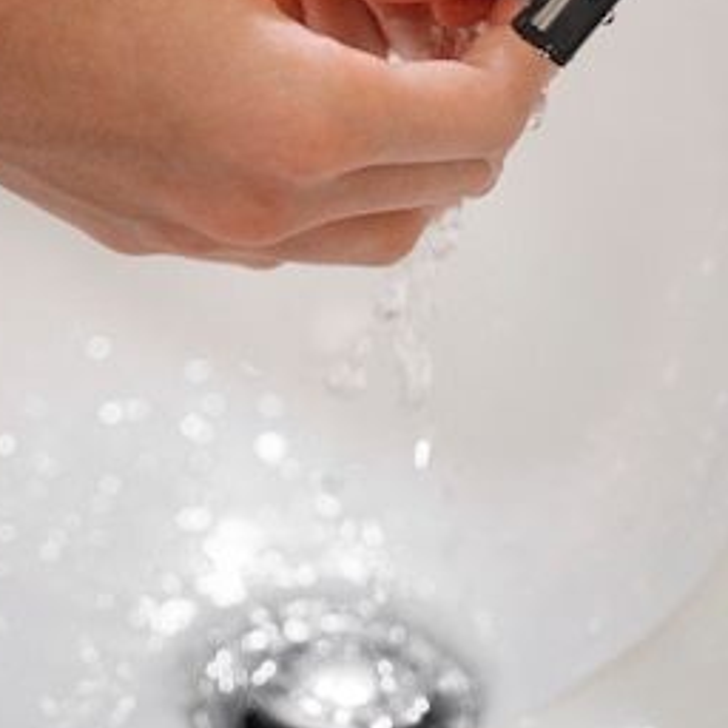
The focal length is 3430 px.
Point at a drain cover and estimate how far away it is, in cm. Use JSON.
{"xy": [325, 695], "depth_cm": 80.2}
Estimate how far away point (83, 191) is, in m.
0.72
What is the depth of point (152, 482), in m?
0.86
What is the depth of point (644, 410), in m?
0.82
